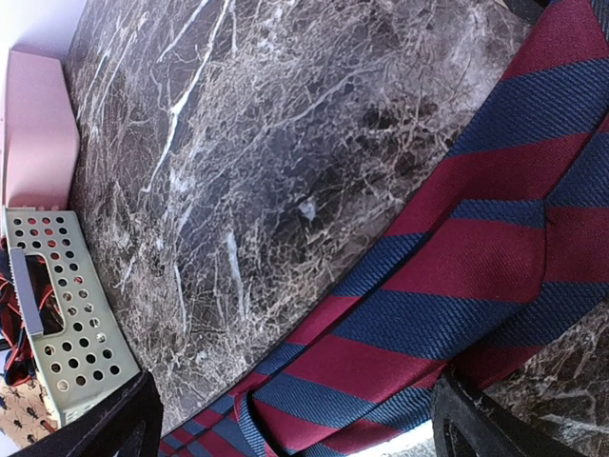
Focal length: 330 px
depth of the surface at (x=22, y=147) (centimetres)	21.5
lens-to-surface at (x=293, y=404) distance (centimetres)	11.6
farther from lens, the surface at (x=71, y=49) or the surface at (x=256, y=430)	surface at (x=71, y=49)
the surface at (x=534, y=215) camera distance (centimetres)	6.9
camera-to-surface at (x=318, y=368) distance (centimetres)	11.1
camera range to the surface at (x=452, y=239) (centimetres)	8.2
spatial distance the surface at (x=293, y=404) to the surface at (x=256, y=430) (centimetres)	2.6
